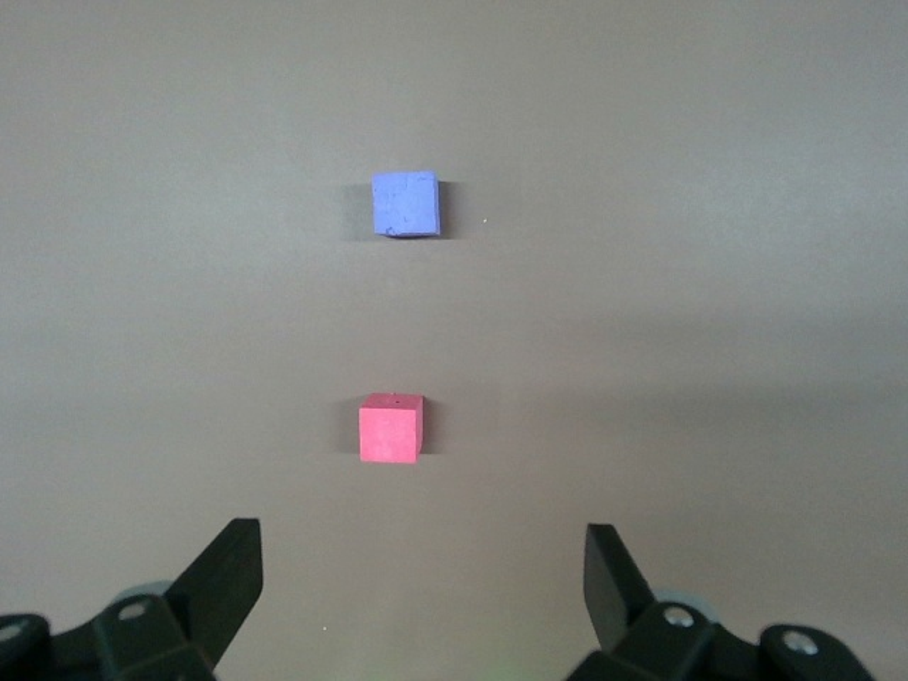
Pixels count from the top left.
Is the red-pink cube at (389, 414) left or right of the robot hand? Left
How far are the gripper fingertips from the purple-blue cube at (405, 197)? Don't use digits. Forty-three centimetres
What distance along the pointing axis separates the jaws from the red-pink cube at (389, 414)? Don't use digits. Forty-one centimetres
